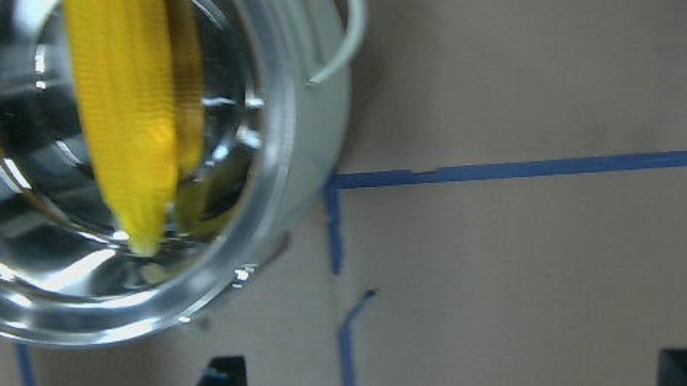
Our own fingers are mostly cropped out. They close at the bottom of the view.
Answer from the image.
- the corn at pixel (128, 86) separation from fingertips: 0.25 m
